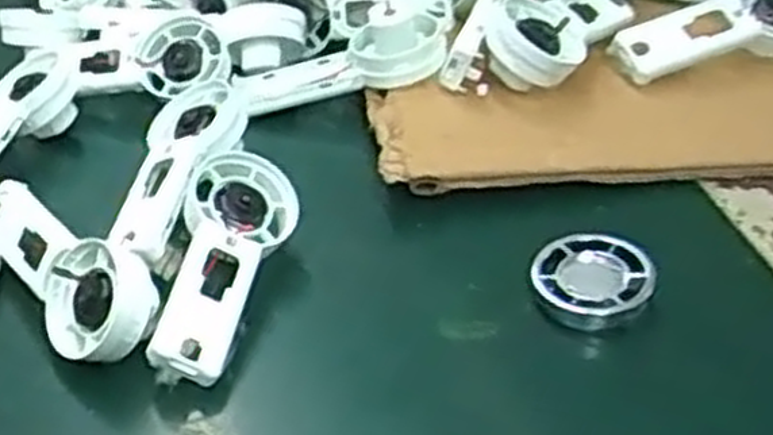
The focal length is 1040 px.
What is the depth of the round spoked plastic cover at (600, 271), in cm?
35.9
